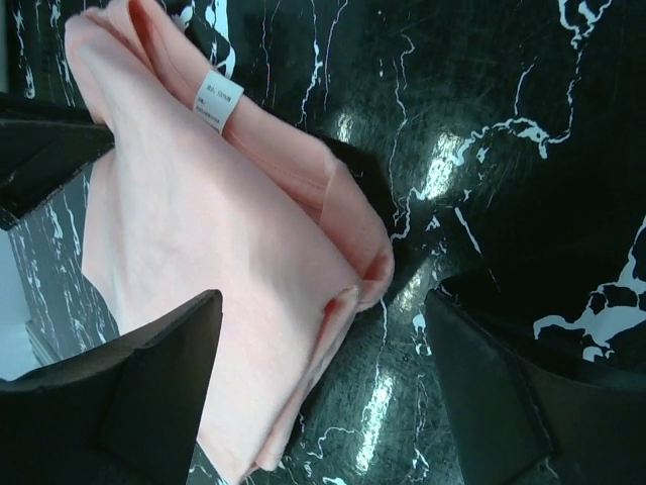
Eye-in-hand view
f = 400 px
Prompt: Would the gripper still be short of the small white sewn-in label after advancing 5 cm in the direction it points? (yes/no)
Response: yes

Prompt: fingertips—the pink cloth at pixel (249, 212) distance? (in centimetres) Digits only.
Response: 4.5

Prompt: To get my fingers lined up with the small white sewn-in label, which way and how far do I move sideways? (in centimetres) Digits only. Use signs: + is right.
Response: -4.9

